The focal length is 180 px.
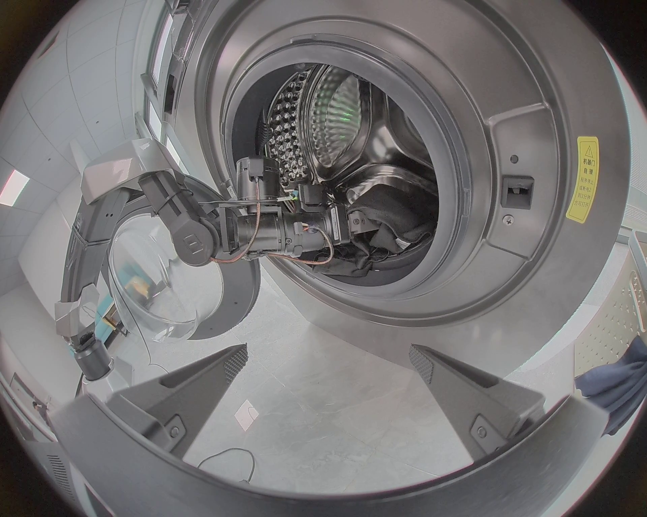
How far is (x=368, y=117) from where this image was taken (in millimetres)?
311

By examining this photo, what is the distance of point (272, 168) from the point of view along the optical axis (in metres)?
0.189

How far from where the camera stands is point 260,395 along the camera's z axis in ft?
1.566

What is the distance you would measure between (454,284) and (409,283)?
0.049 m

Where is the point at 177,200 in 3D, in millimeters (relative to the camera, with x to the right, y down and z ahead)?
(-161, -63, 151)

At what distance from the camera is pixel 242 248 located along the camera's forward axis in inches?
7.47

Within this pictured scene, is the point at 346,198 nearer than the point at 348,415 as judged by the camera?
No

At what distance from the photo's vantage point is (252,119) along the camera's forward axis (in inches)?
7.31

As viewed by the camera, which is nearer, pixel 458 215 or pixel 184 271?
pixel 458 215

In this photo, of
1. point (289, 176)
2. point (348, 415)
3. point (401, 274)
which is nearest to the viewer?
point (401, 274)

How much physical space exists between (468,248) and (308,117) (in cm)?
49.4

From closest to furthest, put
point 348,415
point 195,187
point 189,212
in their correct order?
point 189,212
point 195,187
point 348,415

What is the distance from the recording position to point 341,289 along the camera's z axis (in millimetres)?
300

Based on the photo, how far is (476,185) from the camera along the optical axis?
0.088m

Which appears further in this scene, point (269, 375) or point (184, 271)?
point (269, 375)

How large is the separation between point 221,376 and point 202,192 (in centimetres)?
32.5

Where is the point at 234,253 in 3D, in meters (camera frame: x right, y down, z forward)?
(-0.104, -0.006, 0.189)

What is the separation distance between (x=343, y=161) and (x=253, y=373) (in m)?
0.779

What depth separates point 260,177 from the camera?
17.9 centimetres

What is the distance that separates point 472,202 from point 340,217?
5.70 inches

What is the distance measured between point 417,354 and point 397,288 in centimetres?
12.7

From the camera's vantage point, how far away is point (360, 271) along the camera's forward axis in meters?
0.277

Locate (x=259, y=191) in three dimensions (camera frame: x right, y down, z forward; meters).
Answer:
(-0.072, -0.075, 0.182)
